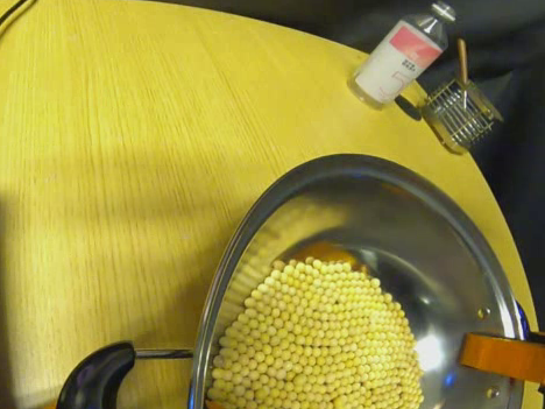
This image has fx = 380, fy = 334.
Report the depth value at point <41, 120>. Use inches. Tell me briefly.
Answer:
Somewhere near 8.1 inches.
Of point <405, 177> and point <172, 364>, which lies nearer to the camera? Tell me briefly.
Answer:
Should be point <172, 364>.
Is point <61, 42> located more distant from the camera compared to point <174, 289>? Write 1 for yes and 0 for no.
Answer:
1
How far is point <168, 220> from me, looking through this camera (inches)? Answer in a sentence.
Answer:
The camera is 8.4 inches from point <168, 220>.
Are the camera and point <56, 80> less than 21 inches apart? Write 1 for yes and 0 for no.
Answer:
1
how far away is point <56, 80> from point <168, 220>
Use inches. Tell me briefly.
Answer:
About 6.0 inches apart.
